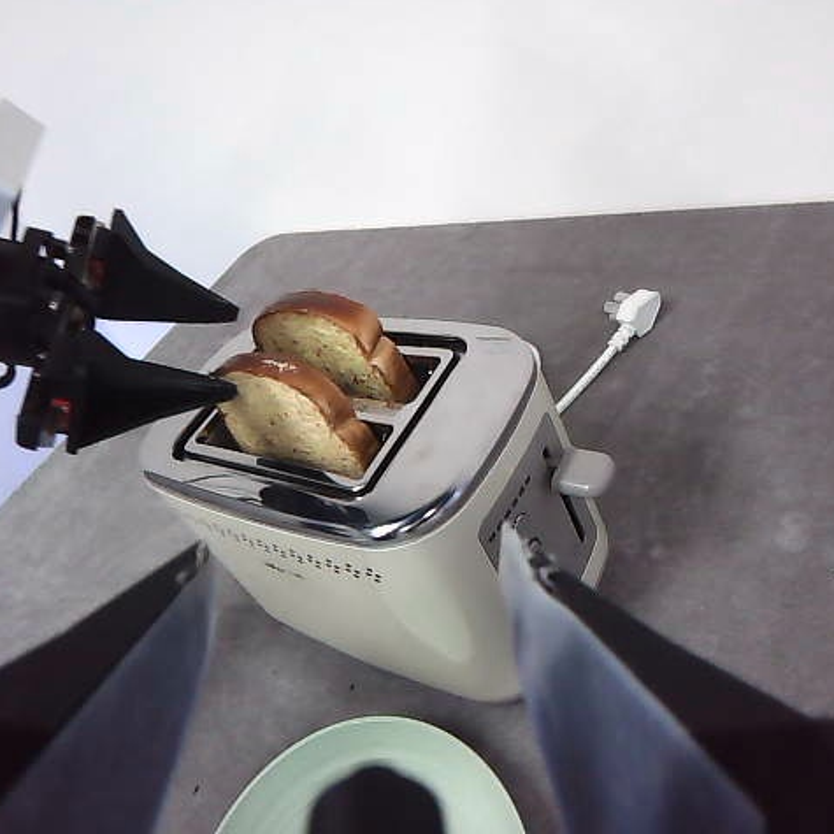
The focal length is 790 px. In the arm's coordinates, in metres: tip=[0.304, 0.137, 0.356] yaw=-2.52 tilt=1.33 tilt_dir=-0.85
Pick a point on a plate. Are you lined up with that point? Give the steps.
Plate: pixel (474, 794)
Spot straight below the gripper: below the picture
Error right in the picture ≈ -0.059 m
Error up in the picture ≈ 0.134 m
Picture right, in the arm's axes = (cos(yaw), sin(yaw)) = (cos(-2.52), sin(-2.52)) = (-0.813, -0.582)
Picture up, in the arm's axes = (-sin(yaw), cos(yaw)) = (0.582, -0.813)
Move = error right × picture right + error up × picture up = -0.059 × (-0.813, -0.582) + 0.134 × (0.582, -0.813) = (0.126, -0.075) m
Target = tip + move = (0.304, 0.137) + (0.126, -0.075) = (0.430, 0.062) m
Distance to move = √(0.126² + (-0.075)²) = 0.147 m
Lined up (within 0.02 m)? 0.147 ≥ 0.02, so no
